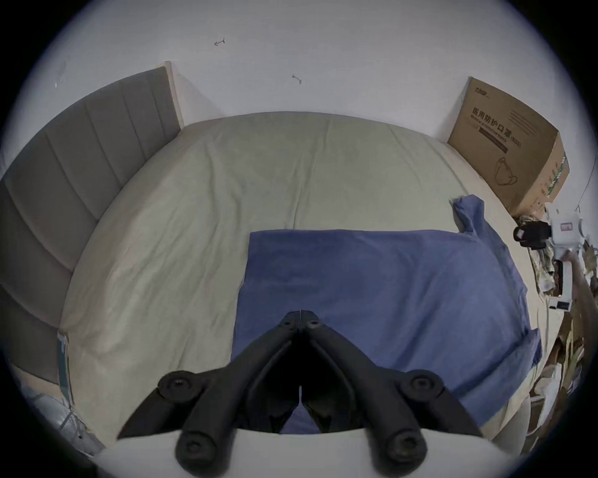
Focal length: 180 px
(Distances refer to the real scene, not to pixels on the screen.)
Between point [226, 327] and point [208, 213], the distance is 195 millimeters.
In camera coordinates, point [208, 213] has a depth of 280 millimeters.
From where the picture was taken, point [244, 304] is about 195 millimeters away.
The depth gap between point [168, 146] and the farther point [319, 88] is 83 millimeters.
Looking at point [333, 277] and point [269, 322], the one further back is point [333, 277].
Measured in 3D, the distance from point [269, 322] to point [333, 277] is 94 millimeters.
